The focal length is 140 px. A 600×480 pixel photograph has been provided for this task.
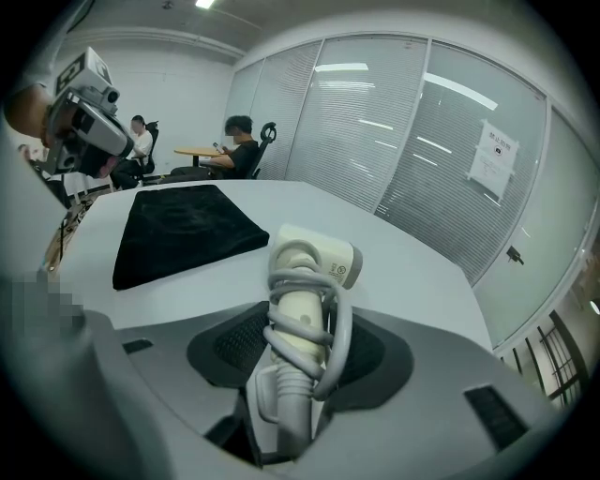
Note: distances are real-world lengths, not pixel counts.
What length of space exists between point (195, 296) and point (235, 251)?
0.292 feet

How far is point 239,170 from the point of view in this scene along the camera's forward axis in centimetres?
108.0

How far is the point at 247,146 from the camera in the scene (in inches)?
42.35

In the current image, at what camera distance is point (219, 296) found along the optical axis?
15.2 centimetres

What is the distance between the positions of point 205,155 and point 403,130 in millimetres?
1736

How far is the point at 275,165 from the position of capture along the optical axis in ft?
5.405

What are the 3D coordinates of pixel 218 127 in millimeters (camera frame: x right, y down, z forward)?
(-1674, -2227, 2265)

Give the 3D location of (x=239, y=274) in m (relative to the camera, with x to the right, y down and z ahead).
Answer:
(-0.086, 0.053, 0.187)

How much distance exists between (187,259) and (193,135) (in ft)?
11.032

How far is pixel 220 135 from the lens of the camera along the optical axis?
237.7 centimetres

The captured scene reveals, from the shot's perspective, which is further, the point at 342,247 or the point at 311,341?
the point at 342,247

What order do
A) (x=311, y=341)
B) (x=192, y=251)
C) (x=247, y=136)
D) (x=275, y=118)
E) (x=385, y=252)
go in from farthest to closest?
(x=275, y=118) → (x=247, y=136) → (x=385, y=252) → (x=192, y=251) → (x=311, y=341)

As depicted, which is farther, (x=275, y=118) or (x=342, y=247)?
(x=275, y=118)

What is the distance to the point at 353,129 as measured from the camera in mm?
1004

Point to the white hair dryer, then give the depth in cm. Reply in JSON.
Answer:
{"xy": [312, 281], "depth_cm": 9.4}

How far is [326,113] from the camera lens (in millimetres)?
1094

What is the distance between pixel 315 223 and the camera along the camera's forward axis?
0.388 meters

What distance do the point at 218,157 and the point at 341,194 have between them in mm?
1079

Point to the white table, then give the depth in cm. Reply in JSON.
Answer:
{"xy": [393, 281], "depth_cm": 25.9}
